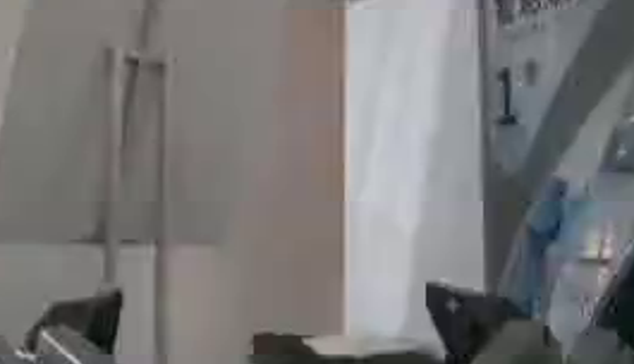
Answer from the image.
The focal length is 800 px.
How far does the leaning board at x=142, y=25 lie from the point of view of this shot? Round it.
1.2 metres
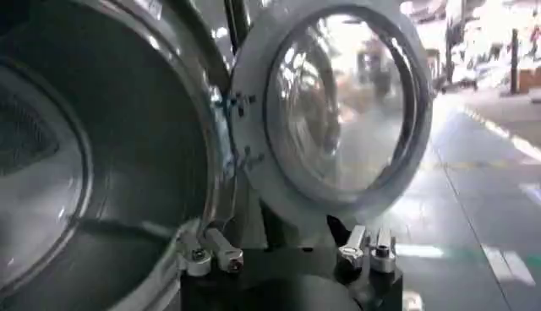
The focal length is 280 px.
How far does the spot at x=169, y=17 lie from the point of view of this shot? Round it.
0.4 metres
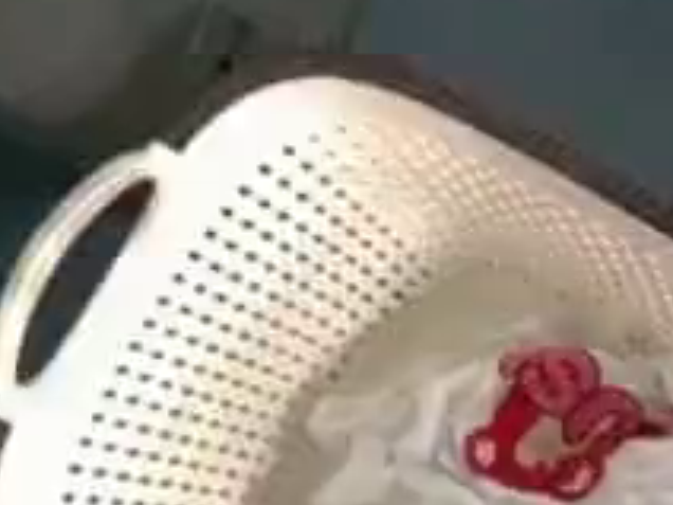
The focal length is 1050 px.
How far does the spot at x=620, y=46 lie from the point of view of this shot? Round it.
0.7 metres
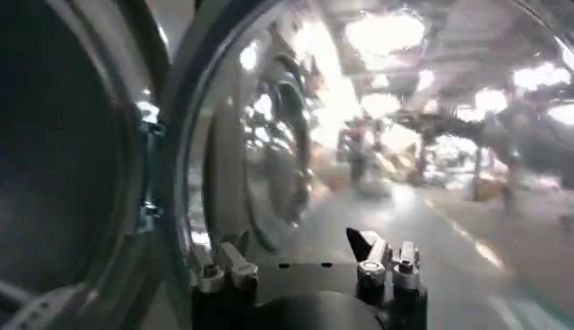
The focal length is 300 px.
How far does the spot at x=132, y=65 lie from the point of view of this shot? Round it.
0.4 metres
